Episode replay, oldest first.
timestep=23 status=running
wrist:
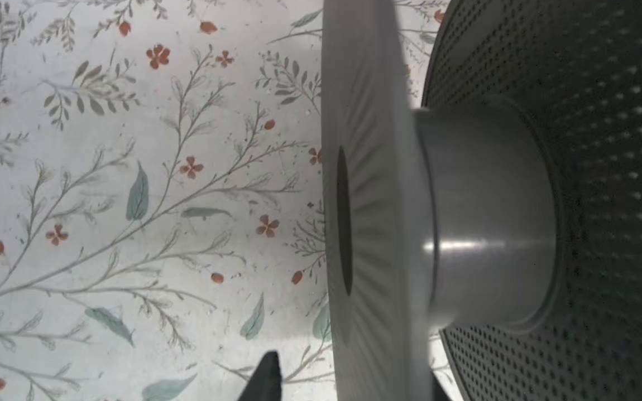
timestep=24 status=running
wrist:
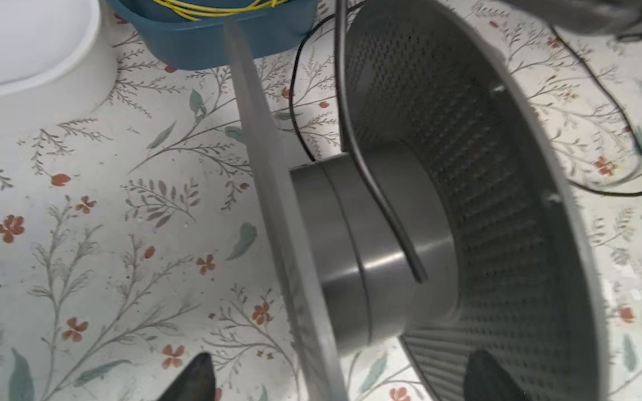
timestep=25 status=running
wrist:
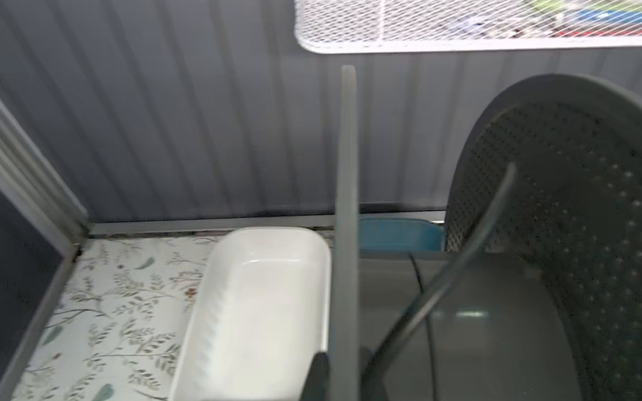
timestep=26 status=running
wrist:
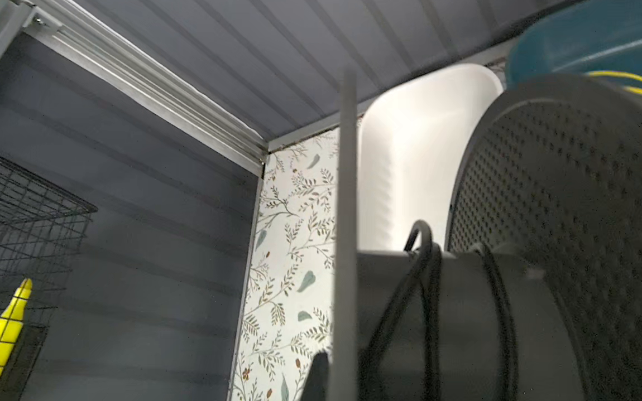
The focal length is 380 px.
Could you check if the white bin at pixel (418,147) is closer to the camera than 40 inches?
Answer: Yes
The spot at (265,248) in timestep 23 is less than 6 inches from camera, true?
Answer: No
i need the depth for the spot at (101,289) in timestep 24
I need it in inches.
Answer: 10.2 inches
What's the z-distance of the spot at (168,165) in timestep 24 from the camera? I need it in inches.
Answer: 11.2 inches
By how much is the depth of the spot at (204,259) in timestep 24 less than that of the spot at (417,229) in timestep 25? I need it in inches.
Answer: 10.4 inches
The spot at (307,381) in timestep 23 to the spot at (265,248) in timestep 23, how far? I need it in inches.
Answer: 3.1 inches
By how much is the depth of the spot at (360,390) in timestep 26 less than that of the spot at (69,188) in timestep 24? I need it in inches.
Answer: 7.7 inches
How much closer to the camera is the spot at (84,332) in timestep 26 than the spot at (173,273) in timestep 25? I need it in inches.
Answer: 5.6 inches
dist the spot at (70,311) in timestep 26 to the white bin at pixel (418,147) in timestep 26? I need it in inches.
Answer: 16.9 inches
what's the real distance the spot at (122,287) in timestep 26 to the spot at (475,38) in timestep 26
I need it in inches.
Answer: 20.8 inches
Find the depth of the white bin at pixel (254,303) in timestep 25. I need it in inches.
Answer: 21.5 inches
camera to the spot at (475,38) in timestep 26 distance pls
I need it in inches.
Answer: 18.0 inches
